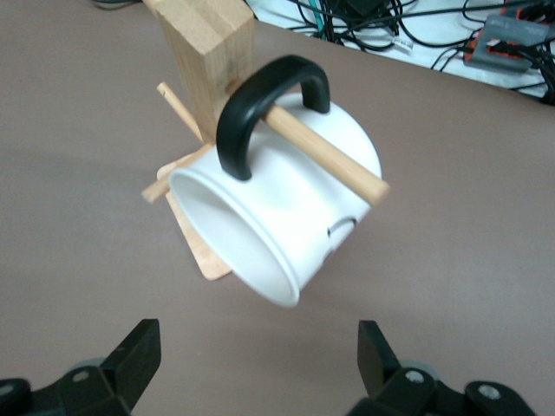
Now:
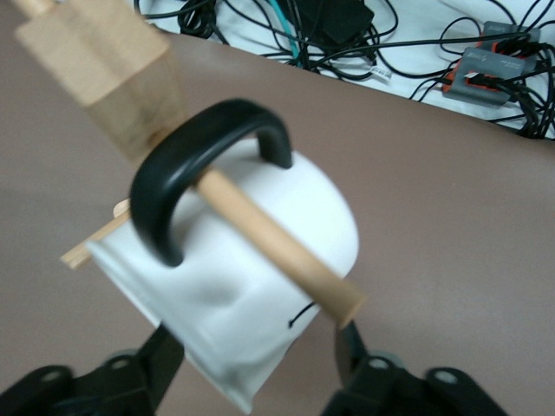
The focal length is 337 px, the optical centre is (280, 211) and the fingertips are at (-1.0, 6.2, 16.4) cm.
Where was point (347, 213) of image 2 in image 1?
[370, 151]
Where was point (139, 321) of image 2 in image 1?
[183, 273]
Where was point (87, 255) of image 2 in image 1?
[163, 189]
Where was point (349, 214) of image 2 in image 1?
[374, 149]
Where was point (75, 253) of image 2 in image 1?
[153, 188]
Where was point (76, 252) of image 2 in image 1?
[154, 187]
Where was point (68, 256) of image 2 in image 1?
[147, 192]
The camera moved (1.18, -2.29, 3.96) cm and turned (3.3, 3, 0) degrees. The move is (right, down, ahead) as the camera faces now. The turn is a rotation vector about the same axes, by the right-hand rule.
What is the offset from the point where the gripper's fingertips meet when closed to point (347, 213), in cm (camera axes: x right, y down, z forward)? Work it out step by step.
In image 1: (370, 151)
Lens distortion: small
Corrected for the turn = (370, 151) rotated by (-3.3, -3, 0) degrees = (351, 171)
Parallax in y = 171 - 213 = -42 px
Pixels from centre = 171 - 211 = -40 px
Depth = (focal length * move down - pixels from centre * move ahead) / parallax = (337 * (-2.29) - (-40) * 3.96) / (-42) = (-771.73 - (-158.4)) / (-42) = -613.33 / (-42) = 14.6 cm
Right of the camera = (x - centre x) * depth / focal length = (347 - 280) * 14.6 / 337 = 2.9 cm
Down from the camera = (y - centre y) * depth / focal length = (213 - 211) * 14.6 / 337 = 0.1 cm
Offset = (right, down, depth) - fingertips = (2.9, 0.1, 14.6) - (-1.0, 6.2, 16.4) = (3.9, -6.1, -1.8) cm
Is that point where the fingertips would close? no
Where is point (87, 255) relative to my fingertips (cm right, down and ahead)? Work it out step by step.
In image 1: (163, 189)
Lens distortion: small
Corrected for the turn = (163, 189) rotated by (-3.3, -3, 0) degrees = (143, 208)
Parallax in x = 143 - 87 = 56 px
Pixels from centre = 143 - 280 = -137 px
Depth = (focal length * move right - pixels from centre * move ahead) / parallax = (337 * 1.18 - (-137) * 3.96) / 56 = (397.66 - (-542.52)) / 56 = 940.18 / 56 = 16.8 cm
Right of the camera = (x - centre x) * depth / focal length = (87 - 280) * 16.8 / 337 = -9.6 cm
Down from the camera = (y - centre y) * depth / focal length = (255 - 211) * 16.8 / 337 = 2.2 cm
Offset = (right, down, depth) - fingertips = (-9.6, 2.2, 16.8) - (-1.0, 6.2, 16.4) = (-8.6, -4.0, 0.4) cm
Is that point where the fingertips would close? no
